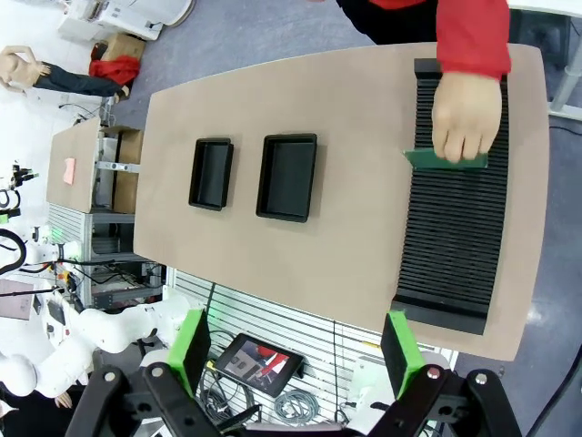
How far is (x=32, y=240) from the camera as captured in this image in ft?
6.84

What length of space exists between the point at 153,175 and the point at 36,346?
2904 mm

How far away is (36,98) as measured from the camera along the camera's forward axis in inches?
95.31

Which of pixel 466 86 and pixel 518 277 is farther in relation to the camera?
pixel 518 277

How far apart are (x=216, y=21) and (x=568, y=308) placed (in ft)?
9.21

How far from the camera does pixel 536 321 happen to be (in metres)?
1.10

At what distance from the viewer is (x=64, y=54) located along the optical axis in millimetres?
2553

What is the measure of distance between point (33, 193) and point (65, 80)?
1.19 m

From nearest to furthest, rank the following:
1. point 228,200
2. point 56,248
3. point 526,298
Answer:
point 526,298
point 228,200
point 56,248

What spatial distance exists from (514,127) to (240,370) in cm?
88.1

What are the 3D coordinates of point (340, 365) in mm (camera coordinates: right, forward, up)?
(123, 817, -369)

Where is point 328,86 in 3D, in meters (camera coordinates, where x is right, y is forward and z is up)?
(0.076, 0.677, 0.308)

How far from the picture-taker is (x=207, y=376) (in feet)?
3.60

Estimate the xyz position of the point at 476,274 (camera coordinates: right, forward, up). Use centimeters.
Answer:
(31.7, 50.5, -8.2)

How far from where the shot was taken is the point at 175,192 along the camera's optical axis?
3.153ft

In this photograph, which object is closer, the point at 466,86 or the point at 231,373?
the point at 466,86

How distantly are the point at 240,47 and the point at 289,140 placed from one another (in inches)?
63.43

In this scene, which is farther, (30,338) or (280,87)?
(30,338)

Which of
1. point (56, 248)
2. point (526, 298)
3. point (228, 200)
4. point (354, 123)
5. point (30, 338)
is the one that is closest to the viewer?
point (526, 298)

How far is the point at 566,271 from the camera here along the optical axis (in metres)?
1.03

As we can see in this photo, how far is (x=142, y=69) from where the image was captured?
8.824 feet

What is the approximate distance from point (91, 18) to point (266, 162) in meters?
2.95

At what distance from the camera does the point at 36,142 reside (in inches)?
100.05
